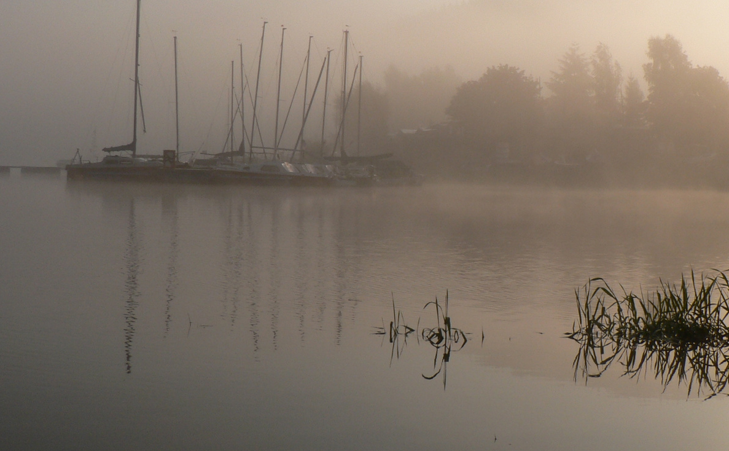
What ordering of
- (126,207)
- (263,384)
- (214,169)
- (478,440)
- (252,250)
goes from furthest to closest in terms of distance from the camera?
(214,169), (126,207), (252,250), (263,384), (478,440)

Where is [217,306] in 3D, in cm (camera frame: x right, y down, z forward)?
(-232, 127, 1342)

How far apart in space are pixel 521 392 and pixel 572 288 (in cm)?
796

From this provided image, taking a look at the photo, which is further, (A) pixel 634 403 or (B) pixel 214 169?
(B) pixel 214 169

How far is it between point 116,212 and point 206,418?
30.8 metres

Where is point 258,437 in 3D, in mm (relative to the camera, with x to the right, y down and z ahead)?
(-850, 1710, 6884)

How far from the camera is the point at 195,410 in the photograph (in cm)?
764

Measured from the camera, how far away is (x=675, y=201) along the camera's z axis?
185 feet

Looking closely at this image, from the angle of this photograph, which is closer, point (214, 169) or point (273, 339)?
point (273, 339)

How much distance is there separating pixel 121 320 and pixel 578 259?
12902 mm

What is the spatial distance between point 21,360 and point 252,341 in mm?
2713

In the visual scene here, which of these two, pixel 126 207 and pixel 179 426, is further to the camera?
pixel 126 207

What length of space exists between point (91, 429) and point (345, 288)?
29.1 feet

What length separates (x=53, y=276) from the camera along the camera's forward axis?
1654 cm

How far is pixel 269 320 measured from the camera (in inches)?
484

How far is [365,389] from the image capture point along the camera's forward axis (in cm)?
848

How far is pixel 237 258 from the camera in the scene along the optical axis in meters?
20.2

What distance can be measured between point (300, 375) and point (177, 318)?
3794 millimetres

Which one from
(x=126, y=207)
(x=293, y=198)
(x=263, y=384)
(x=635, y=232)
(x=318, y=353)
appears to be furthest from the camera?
(x=293, y=198)

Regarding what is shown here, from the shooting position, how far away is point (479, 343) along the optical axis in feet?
35.7

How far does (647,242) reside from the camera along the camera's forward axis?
87.0 ft

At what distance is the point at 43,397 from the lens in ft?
26.0

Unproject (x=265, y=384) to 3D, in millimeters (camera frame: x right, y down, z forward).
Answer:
(-994, 1604, 8578)
